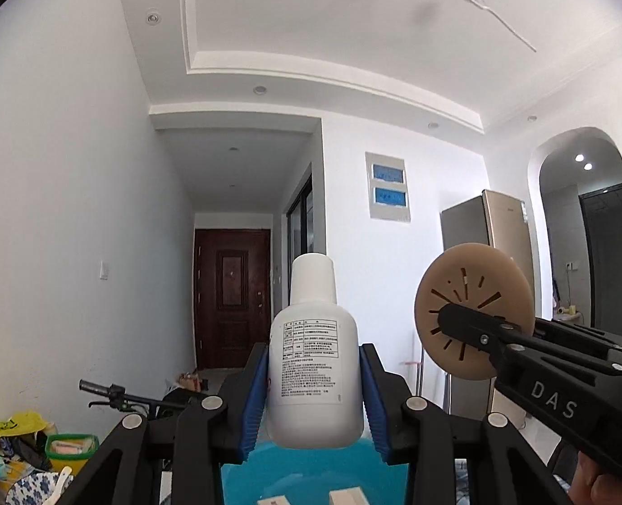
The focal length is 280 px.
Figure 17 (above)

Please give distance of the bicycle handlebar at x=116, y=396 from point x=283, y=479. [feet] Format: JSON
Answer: {"result_ft": 1.8}
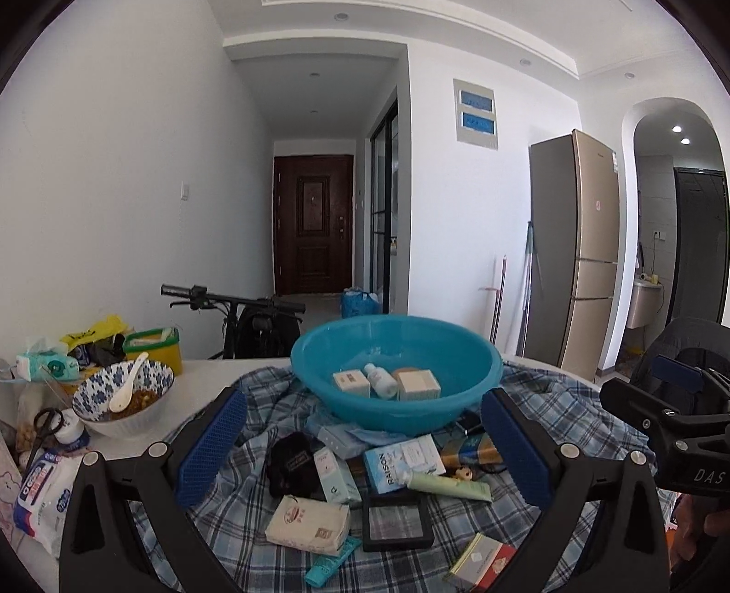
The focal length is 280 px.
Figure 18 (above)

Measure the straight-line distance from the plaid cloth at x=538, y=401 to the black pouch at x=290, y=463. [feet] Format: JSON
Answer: {"result_ft": 1.4}
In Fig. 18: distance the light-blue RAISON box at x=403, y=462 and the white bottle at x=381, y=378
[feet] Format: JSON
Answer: {"result_ft": 0.7}
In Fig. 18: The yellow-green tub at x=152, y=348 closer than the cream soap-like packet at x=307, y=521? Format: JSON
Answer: {"result": false}
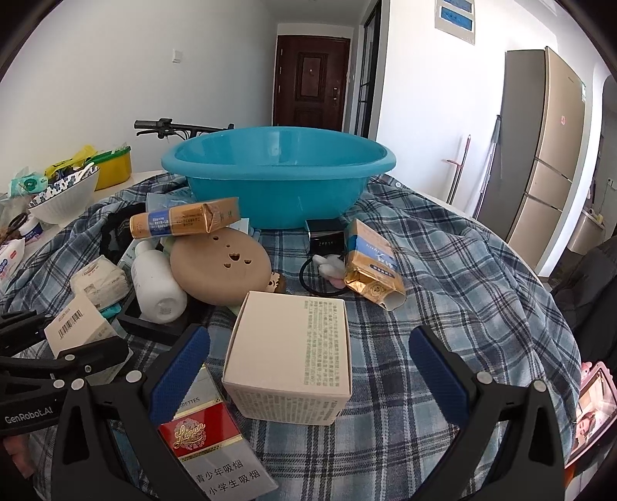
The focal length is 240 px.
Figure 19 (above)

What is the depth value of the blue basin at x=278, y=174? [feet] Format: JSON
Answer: {"result_ft": 0.6}
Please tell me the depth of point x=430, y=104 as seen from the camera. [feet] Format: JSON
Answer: {"result_ft": 3.6}
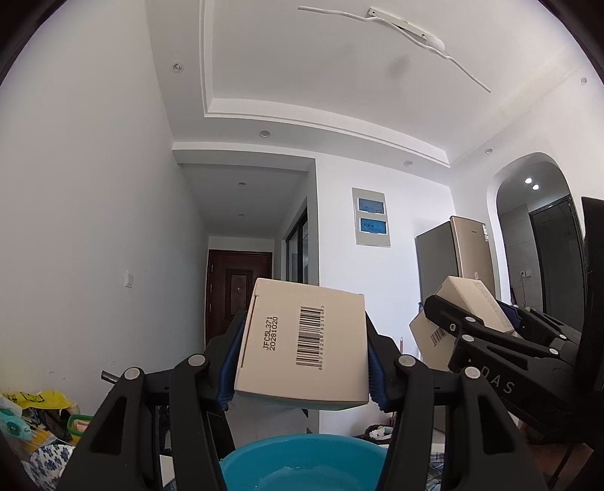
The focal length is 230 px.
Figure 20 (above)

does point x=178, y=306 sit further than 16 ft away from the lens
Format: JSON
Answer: {"result": false}
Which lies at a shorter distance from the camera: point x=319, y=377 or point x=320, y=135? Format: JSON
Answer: {"result": "point x=319, y=377"}
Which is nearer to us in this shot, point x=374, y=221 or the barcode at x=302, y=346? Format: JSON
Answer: {"result": "barcode at x=302, y=346"}
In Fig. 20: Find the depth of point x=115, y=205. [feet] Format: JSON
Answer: {"result_ft": 3.5}
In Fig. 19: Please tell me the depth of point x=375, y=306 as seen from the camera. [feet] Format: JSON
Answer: {"result_ft": 0.6}
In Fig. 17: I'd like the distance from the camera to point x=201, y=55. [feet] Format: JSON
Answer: {"result_ft": 5.6}
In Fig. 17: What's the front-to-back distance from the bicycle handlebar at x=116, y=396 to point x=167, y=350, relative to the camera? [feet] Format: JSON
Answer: {"result_ft": 6.0}
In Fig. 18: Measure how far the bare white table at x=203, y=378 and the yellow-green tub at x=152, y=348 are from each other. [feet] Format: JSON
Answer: {"result_ft": 0.4}
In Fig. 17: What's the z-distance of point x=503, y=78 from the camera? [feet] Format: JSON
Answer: {"result_ft": 5.3}
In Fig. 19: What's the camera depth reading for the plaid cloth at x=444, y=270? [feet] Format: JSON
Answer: {"result_ft": 0.8}
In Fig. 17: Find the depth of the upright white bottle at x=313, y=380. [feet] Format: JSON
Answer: {"result_ft": 0.3}
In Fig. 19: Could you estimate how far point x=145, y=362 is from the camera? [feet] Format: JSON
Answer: {"result_ft": 0.4}
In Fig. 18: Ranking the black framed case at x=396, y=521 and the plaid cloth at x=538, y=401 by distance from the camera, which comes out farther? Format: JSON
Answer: {"result": "plaid cloth"}
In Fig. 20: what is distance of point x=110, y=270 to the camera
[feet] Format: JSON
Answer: {"result_ft": 3.4}
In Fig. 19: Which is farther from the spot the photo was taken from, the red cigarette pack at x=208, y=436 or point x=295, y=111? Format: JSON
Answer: {"result": "point x=295, y=111"}
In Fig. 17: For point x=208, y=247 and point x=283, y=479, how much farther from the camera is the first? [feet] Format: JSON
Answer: {"result_ft": 12.9}
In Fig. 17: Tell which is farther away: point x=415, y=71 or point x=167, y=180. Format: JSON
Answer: {"result": "point x=167, y=180"}
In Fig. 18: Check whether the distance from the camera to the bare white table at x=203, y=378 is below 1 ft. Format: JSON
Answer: {"result": false}
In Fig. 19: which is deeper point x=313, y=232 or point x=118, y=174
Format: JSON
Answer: {"result": "point x=118, y=174"}
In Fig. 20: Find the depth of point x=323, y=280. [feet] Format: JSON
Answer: {"result_ft": 5.8}
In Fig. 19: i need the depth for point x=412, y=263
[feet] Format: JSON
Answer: {"result_ft": 0.8}
